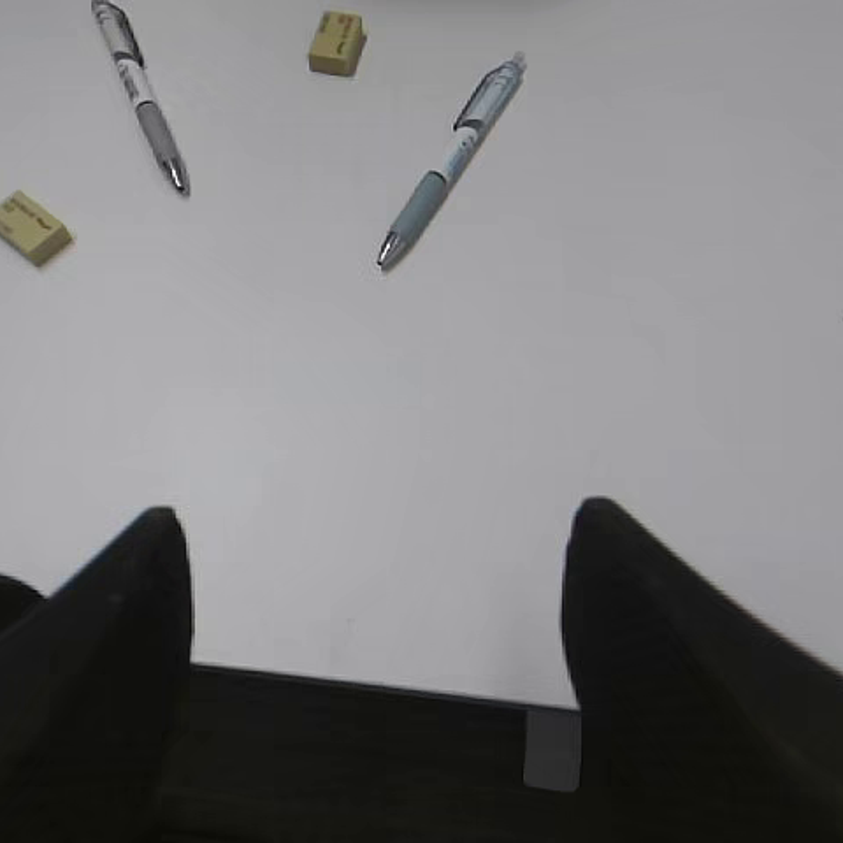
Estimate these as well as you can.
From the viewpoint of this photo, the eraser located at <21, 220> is 15.3 in away.
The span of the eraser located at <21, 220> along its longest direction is 1.3 in.
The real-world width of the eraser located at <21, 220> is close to 0.8 in.
